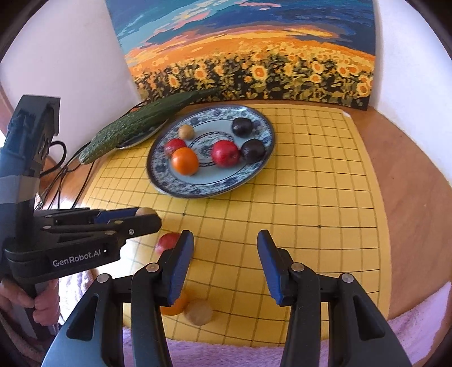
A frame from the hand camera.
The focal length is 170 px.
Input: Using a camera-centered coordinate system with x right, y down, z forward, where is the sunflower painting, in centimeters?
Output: (11.4, -22.7, 19.7)
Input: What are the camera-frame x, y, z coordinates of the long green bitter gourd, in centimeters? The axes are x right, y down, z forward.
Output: (-17.2, -10.8, 25.0)
